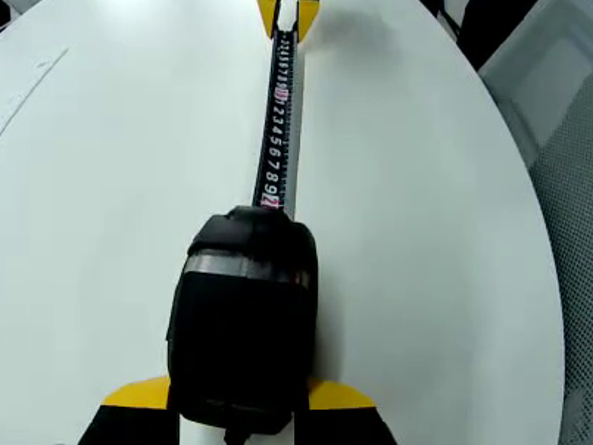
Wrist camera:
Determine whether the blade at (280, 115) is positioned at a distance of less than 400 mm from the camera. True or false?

True

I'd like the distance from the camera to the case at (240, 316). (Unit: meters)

0.079 m

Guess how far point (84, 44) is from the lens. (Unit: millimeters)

333 mm

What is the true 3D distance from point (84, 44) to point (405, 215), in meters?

0.485 m

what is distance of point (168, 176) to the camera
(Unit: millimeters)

205 mm

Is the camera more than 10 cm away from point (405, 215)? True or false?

True

